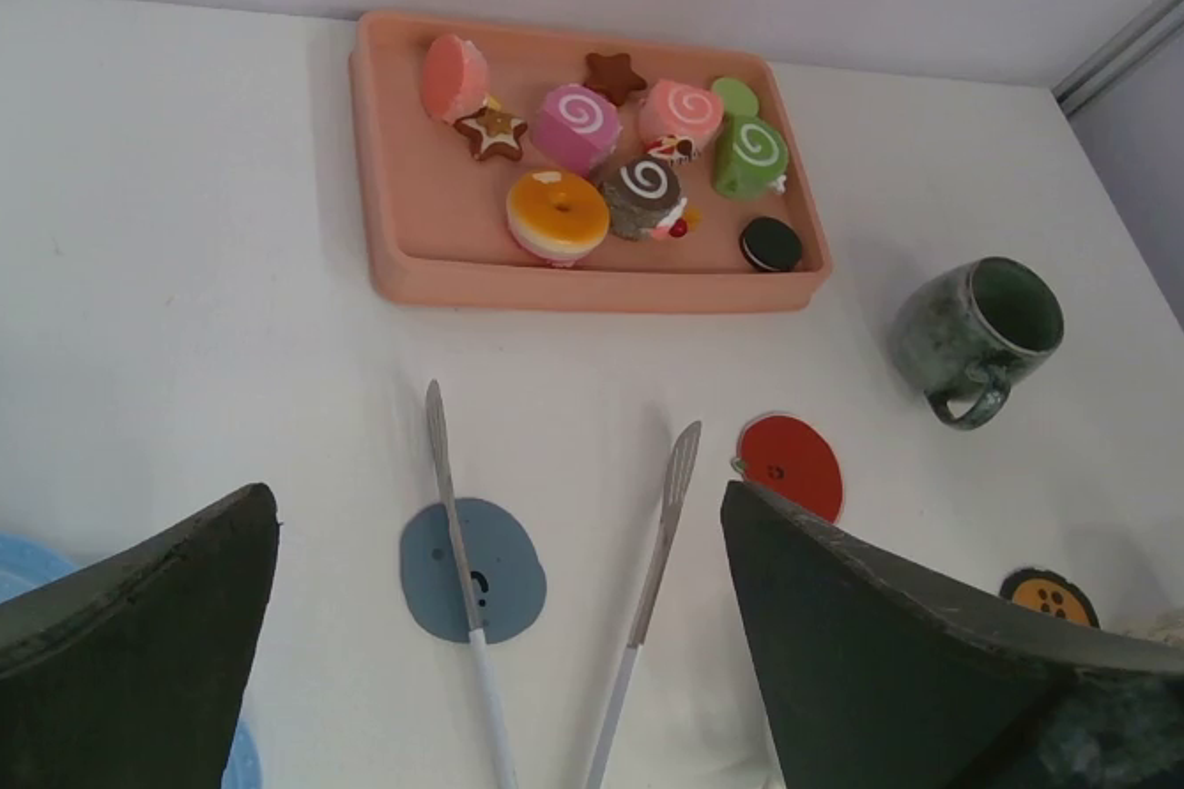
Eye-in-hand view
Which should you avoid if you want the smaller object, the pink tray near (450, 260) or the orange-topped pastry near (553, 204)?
the pink tray

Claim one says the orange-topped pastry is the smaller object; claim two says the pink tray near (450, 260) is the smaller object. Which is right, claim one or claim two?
claim one

